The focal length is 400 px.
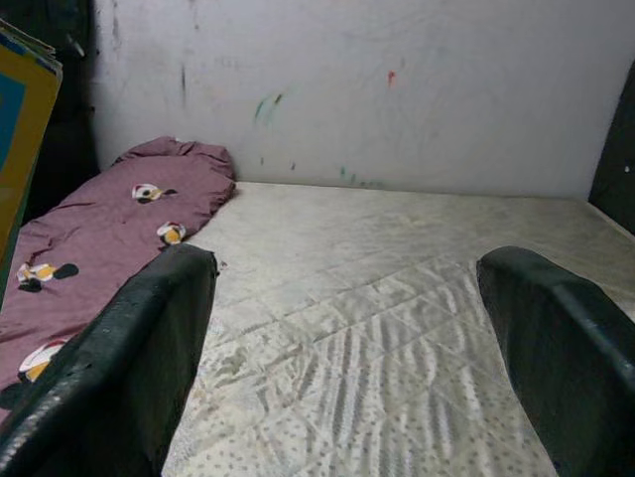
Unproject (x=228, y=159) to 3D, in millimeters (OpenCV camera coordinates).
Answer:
(-315, -265, 1469)

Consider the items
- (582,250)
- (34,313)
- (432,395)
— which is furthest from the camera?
(582,250)

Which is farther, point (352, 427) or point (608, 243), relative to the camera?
point (608, 243)

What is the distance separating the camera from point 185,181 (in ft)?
4.368

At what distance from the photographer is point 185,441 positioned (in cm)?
55.4

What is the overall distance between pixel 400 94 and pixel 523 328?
4.444 feet

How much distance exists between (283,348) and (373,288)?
0.857 feet

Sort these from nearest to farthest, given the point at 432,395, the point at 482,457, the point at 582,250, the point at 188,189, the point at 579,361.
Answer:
the point at 579,361 → the point at 482,457 → the point at 432,395 → the point at 582,250 → the point at 188,189

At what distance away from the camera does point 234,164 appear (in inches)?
59.57

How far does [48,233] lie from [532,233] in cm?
131.4

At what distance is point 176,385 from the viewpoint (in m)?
0.078

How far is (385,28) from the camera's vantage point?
4.138ft

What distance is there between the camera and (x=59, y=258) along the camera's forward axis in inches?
37.52

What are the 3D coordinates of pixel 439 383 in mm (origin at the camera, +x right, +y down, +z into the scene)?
(197, 240, 646)

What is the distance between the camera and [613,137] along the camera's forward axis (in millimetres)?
1226

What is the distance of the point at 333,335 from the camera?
0.747m

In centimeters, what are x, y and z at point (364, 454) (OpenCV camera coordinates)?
(6.5, 29.3, 53.6)

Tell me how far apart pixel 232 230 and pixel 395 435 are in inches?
28.89

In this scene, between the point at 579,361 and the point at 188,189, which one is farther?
the point at 188,189

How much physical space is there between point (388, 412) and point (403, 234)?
2.002 ft

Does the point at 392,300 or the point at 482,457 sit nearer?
the point at 482,457

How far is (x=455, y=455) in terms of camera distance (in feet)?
1.758

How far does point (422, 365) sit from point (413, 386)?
5.1 centimetres
